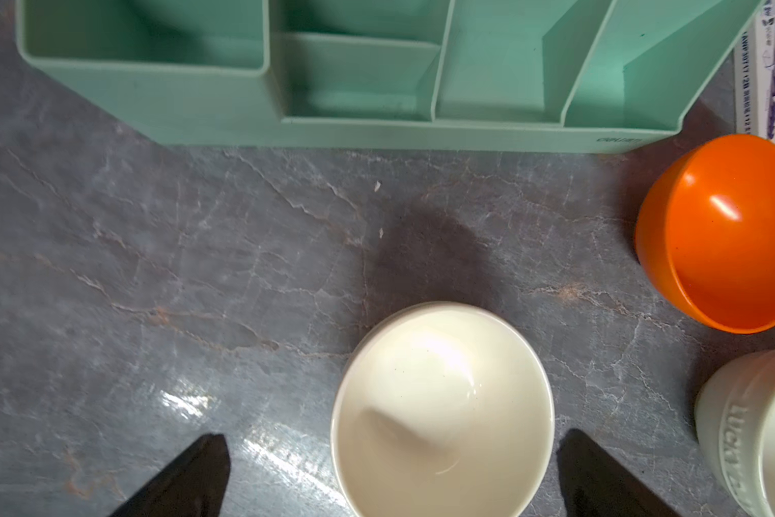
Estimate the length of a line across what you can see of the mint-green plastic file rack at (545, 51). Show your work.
Actual size ~ 32.9 cm
Opposite edges: (20, 51), (728, 51)
Apparent size = 728 - 20 = 708 px
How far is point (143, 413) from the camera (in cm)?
20.3
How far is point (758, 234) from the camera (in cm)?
24.3
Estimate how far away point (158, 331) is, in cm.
20.5
